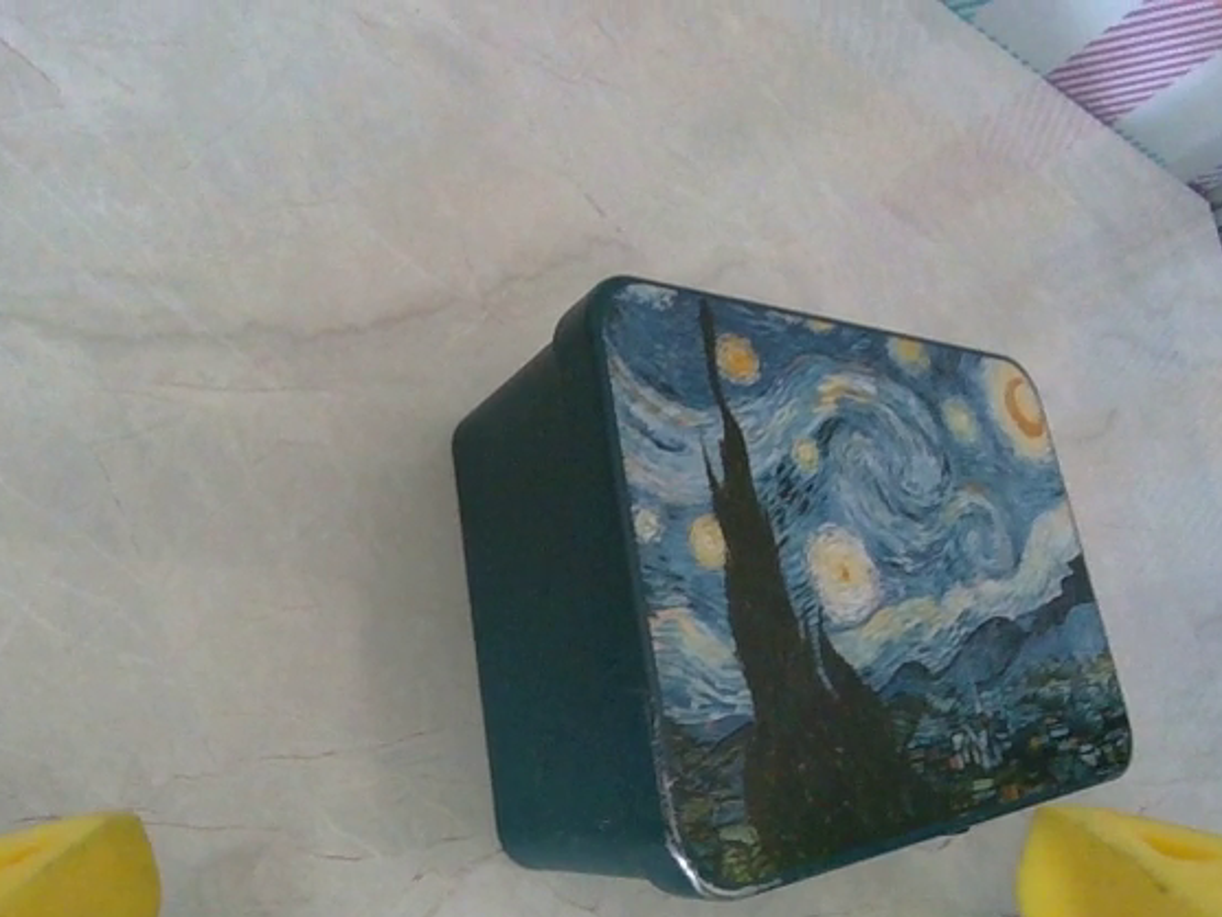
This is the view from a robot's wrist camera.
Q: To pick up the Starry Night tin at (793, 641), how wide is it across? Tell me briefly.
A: About 5.0 inches across.
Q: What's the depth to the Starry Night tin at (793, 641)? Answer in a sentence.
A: I'd say 7.2 inches.
